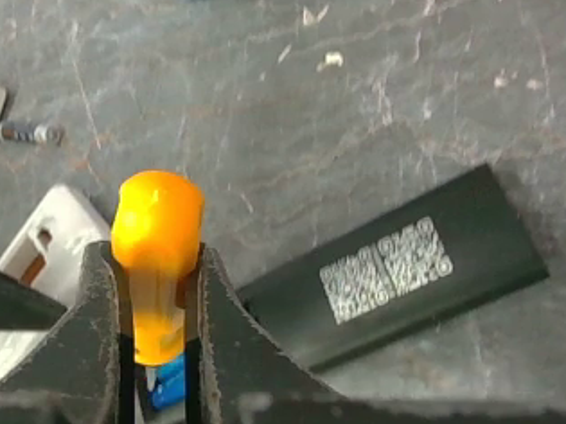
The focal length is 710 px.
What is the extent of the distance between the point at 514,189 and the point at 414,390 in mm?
70

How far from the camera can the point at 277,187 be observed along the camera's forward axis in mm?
275

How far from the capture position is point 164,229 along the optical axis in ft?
0.374

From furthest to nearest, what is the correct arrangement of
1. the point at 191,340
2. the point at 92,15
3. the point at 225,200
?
1. the point at 92,15
2. the point at 225,200
3. the point at 191,340

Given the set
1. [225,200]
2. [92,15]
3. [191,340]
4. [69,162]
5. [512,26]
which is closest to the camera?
[191,340]

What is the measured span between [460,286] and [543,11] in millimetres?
98

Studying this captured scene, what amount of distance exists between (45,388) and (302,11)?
23.7cm

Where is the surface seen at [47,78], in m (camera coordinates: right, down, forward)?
(-0.127, -0.073, 0.365)

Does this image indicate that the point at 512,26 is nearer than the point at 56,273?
Yes

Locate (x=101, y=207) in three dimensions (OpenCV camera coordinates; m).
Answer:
(-0.084, -0.002, 0.318)

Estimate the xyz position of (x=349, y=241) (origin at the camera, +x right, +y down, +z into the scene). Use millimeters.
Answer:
(21, 10, 239)

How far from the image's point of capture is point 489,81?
0.808ft

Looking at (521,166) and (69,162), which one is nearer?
(521,166)

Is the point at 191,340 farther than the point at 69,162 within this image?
No

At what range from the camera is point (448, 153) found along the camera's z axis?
0.246 metres

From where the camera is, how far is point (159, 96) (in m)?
0.319

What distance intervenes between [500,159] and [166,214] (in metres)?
0.152

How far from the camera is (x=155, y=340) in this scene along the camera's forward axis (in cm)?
14.4

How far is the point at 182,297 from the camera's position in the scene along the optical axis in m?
0.131

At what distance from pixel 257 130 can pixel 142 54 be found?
0.085m

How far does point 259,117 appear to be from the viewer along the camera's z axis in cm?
28.8

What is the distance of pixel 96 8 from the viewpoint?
0.360 metres
